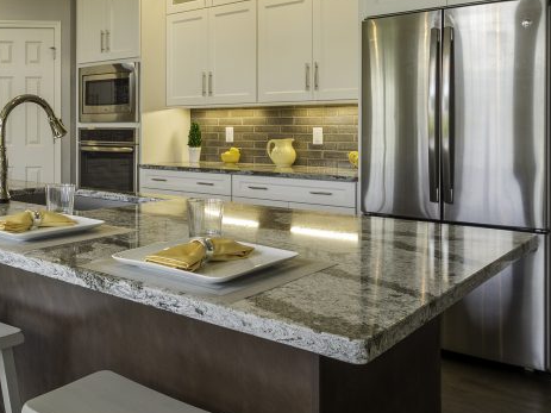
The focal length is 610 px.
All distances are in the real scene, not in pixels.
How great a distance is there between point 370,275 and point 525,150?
212 cm

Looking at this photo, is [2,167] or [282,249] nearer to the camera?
[282,249]

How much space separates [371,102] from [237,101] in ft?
4.35

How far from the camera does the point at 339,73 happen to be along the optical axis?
13.3ft

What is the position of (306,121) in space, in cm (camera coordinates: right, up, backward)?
(22, 65, -466)

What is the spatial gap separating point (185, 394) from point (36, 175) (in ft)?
13.3

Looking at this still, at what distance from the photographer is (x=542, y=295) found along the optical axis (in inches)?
125

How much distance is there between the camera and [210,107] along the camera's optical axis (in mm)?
4884

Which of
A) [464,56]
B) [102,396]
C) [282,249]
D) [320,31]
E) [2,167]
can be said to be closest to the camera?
[102,396]

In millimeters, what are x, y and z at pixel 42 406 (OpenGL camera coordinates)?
(-462, -394, -1178)

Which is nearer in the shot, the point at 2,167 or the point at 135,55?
the point at 2,167

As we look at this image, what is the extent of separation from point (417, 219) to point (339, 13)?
1.48m

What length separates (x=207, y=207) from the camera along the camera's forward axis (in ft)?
4.76

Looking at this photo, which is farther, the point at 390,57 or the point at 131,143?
the point at 131,143

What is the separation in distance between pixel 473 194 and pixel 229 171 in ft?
5.41

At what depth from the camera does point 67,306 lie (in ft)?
5.37

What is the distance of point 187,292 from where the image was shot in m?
1.08

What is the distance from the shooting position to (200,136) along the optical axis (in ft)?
16.5

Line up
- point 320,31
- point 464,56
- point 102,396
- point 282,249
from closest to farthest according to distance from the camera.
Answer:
1. point 102,396
2. point 282,249
3. point 464,56
4. point 320,31

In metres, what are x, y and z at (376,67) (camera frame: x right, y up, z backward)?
(0.55, 0.78, -3.45)

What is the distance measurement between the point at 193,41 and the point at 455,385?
9.97 feet

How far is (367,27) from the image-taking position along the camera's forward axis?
11.4 ft

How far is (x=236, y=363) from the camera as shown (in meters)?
1.29
